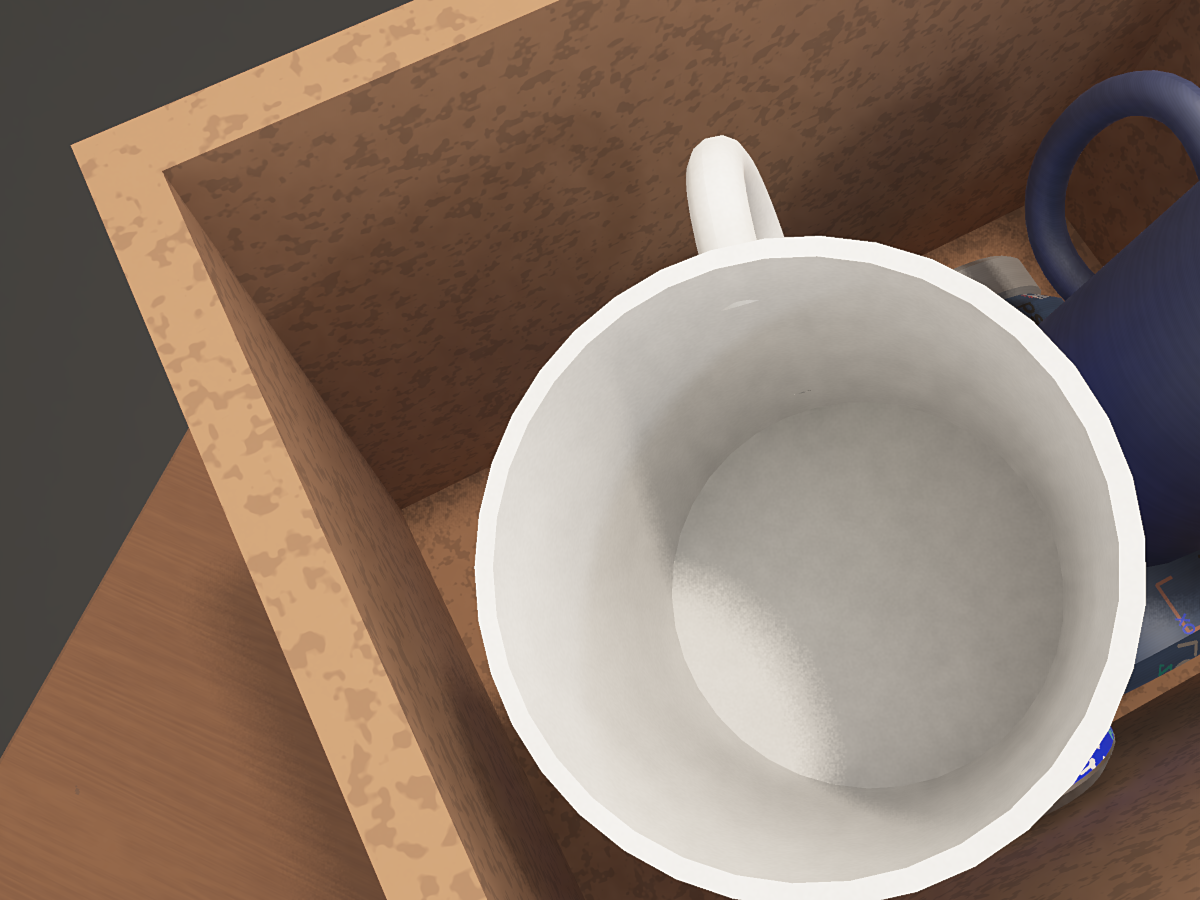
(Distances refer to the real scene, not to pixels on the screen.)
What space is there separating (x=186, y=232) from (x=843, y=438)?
14.7 centimetres

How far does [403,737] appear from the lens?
157 millimetres

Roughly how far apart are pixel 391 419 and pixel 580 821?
145 mm

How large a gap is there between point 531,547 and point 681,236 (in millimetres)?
151

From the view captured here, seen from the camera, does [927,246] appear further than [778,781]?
Yes

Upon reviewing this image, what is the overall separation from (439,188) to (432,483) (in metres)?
0.170

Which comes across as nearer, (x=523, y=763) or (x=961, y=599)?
(x=961, y=599)

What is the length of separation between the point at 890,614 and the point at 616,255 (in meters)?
0.119

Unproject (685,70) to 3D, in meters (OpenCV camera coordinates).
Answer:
(0.018, -0.081, 0.235)

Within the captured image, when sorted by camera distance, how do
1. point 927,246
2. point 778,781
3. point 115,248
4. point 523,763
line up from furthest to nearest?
1. point 927,246
2. point 523,763
3. point 778,781
4. point 115,248

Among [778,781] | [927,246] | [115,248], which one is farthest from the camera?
[927,246]

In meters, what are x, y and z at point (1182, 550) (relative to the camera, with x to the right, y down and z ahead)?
(0.146, 0.025, 0.277)

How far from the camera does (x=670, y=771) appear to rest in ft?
0.626

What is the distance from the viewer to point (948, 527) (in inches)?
9.57

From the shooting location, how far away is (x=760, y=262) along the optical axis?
0.161m

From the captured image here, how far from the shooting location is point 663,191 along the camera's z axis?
278mm

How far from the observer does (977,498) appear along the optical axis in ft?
0.794

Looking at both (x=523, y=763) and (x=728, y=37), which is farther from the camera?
(x=523, y=763)

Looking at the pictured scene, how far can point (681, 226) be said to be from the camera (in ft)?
0.985

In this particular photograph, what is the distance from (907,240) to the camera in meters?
0.398

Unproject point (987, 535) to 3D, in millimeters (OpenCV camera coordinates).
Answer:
(84, 19, 240)

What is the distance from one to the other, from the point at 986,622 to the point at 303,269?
0.164 m

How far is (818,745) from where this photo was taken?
0.244 metres
